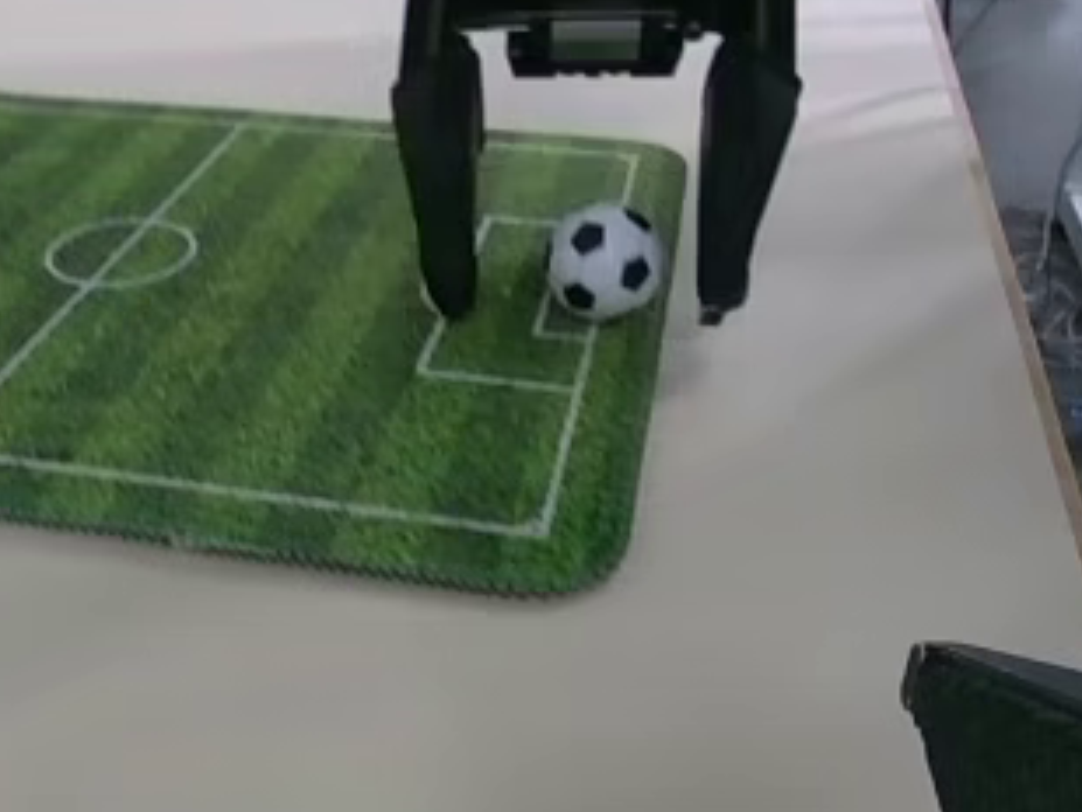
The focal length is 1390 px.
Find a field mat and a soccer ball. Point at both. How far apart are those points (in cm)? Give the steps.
Field mat: pixel (71, 316), depth: about 27.3 cm
Soccer ball: pixel (607, 264), depth: about 26.2 cm
Offset in the image plane: about 10.4 cm
Depth offset = 27.3 - 26.2 = 1.1 cm
Straight-line distance = sqrt(offset in the image plane^2 + depth offset^2) = sqrt(10.4^2 + 1.1^2) = 10.5 cm
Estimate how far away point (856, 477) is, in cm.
22.7
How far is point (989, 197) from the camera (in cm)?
32.5
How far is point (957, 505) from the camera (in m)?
0.221
